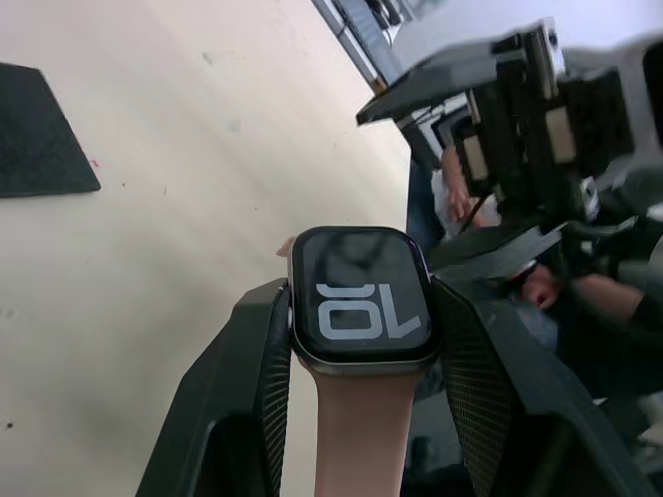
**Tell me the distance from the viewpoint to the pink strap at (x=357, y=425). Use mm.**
From where the picture was taken, the pink strap at (x=357, y=425) is about 90 millimetres away.

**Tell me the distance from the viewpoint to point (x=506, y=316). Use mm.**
From where the picture was taken, point (x=506, y=316) is about 73 millimetres away.

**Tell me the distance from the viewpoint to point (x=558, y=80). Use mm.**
From where the picture was taken, point (x=558, y=80) is about 136 millimetres away.

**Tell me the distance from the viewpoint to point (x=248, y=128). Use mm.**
From where the picture was taken, point (x=248, y=128) is about 286 millimetres away.

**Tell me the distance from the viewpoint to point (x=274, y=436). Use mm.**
From where the picture was taken, point (x=274, y=436) is about 69 millimetres away.

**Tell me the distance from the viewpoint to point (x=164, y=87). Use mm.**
From where the picture was taken, point (x=164, y=87) is about 239 millimetres away.

